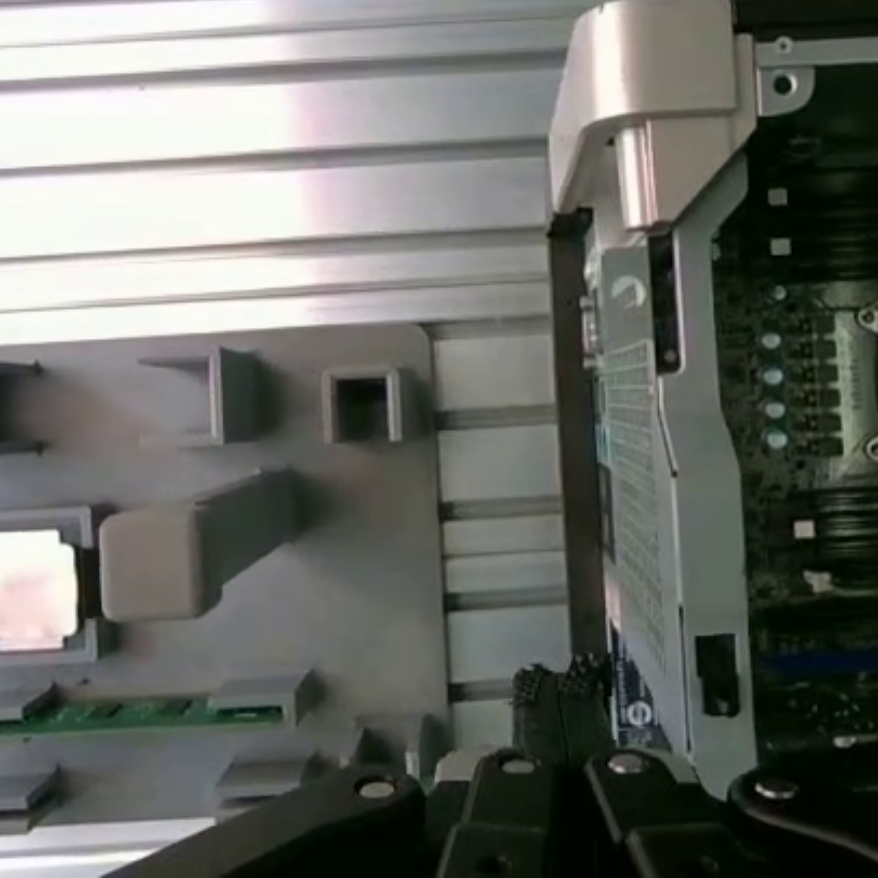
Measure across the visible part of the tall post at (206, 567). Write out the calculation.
Physical size ≈ 3.0 cm
Edges: (189, 503), (217, 603)
Apparent size = sqrt((217 - 189)^2 + (603 - 503)^2) = 104 px
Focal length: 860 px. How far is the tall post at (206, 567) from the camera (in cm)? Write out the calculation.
Distance = focal length * physical size / apparent size = 860 * 3.0 / 104 = 24.8 cm
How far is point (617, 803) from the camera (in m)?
0.101
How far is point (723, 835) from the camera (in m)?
0.092
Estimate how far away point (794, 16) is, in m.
0.213
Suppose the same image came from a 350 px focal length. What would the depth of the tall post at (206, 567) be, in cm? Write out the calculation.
Distance = focal length * physical size / apparent size = 350 * 3.0 / 104 = 10.1 cm
